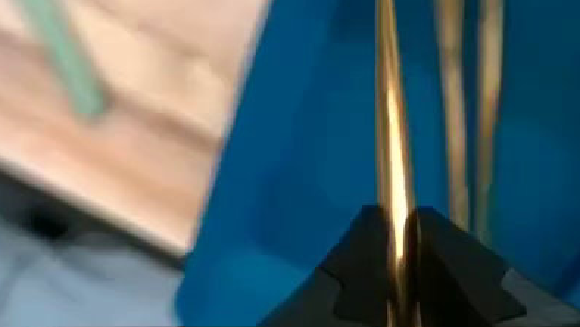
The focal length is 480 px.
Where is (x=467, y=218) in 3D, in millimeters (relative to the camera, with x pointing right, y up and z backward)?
(96, -30, -247)

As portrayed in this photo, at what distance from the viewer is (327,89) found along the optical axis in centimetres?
24.0

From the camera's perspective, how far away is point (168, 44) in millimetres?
259

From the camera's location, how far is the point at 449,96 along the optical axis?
0.718ft

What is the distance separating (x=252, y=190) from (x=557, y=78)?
0.17m

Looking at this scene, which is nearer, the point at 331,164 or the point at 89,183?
the point at 331,164

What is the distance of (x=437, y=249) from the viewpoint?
0.260 ft

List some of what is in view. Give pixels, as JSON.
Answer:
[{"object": "brown-gold utensil", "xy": [389, 99]}]

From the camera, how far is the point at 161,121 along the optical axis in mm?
285

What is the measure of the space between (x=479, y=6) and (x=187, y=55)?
5.86 inches

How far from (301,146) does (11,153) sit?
0.658ft

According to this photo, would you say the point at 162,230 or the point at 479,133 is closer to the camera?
the point at 479,133

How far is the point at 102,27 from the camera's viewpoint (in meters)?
0.27

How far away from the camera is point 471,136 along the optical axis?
22.6 centimetres

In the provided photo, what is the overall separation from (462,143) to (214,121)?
136 mm

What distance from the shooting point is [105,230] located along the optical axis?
0.35m

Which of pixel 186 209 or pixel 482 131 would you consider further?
pixel 186 209

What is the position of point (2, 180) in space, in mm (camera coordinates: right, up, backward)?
(-192, -11, -353)
